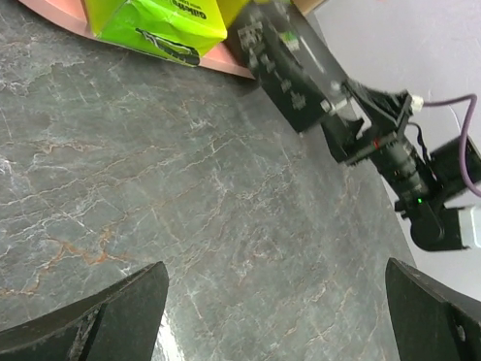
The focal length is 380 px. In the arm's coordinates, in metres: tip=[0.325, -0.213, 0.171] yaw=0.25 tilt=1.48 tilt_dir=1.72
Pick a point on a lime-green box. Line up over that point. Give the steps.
Lime-green box: pixel (174, 24)
Going straight down, the gripper lands at: (89, 342)
Offset right in the image: about -0.030 m, ignoring height (the point only appears right of the landing spot because of the viewpoint)
Offset up in the image: about 0.221 m
Image right, in the arm's axes = (cos(yaw), sin(yaw)) = (cos(0.25), sin(0.25)) = (0.969, 0.247)
Image up, in the arm's axes = (-sin(yaw), cos(yaw)) = (-0.247, 0.969)
Move = offset right * image right + offset up * image up = -0.030 * (0.969, 0.247) + 0.221 * (-0.247, 0.969) = (-0.084, 0.207) m
Target = tip + move = (0.325, -0.213) + (-0.084, 0.207) = (0.241, -0.006) m
Length of the move = sqrt((-0.084)^2 + 0.207^2) = 0.223 m
Already lined up (within 0.02 m)? 0.223 >= 0.02, so no
